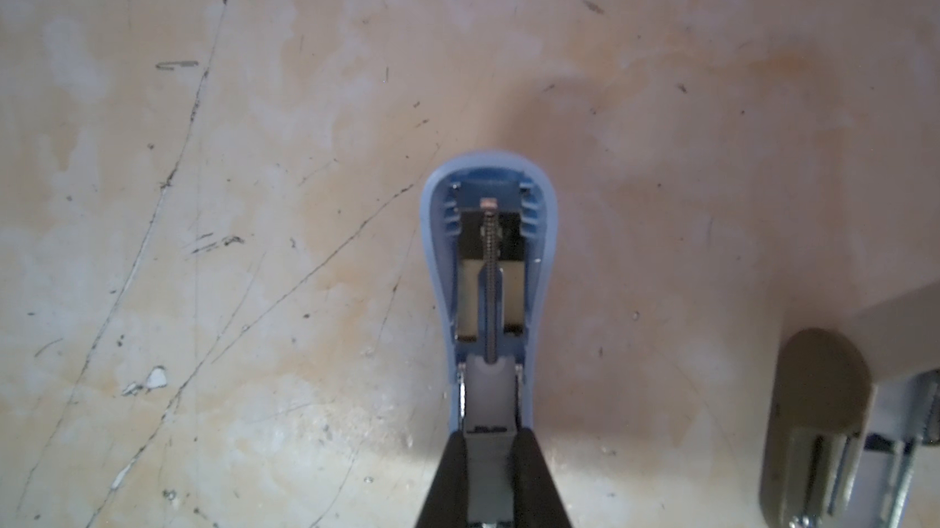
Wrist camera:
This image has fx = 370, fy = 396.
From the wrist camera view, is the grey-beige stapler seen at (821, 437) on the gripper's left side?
no

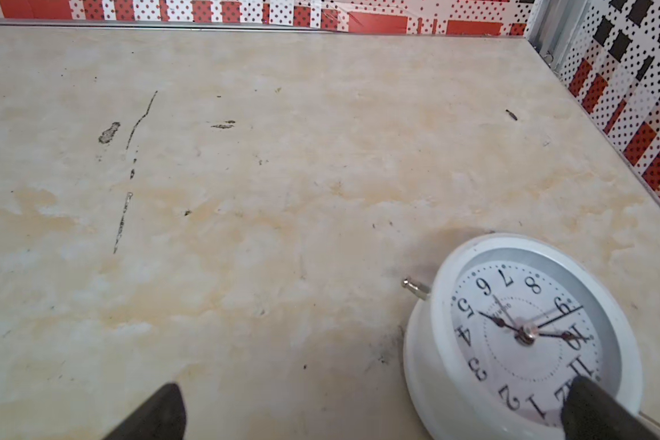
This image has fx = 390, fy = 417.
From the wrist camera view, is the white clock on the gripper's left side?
no

